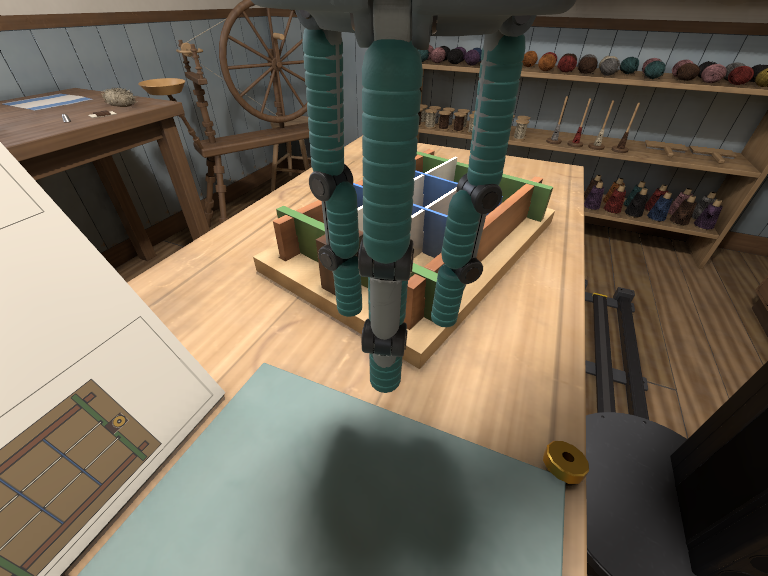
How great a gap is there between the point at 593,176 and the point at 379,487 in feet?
7.92

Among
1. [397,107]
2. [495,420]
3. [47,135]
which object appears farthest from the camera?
[47,135]

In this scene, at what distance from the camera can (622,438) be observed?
0.92 m

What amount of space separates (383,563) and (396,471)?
0.183 feet

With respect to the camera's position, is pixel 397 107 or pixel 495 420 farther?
pixel 495 420

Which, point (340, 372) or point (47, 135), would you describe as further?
point (47, 135)

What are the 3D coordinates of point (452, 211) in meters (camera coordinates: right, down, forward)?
(0.033, -0.037, 0.174)

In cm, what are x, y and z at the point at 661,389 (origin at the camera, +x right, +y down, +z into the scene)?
(102.1, 37.4, 134.2)

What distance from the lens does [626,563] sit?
0.72 metres

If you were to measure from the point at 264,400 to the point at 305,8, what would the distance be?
288 mm

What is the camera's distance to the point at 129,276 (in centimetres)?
183.3

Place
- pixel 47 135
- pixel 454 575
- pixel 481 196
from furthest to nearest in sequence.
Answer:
pixel 47 135, pixel 454 575, pixel 481 196

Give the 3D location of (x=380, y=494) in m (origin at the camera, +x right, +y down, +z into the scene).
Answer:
(-0.002, 0.143, 0.253)

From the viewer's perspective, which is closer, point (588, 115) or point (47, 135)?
point (47, 135)

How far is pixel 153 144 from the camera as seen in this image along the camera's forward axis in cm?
190.3

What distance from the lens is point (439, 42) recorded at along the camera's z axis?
81.83 inches

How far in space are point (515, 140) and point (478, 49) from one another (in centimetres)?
50.0

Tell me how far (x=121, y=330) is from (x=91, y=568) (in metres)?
0.14

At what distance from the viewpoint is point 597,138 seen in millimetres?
1841

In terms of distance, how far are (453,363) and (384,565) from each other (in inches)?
6.95

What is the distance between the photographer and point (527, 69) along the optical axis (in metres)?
1.81

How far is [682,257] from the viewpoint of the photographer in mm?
2032

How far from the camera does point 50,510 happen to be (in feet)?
0.72
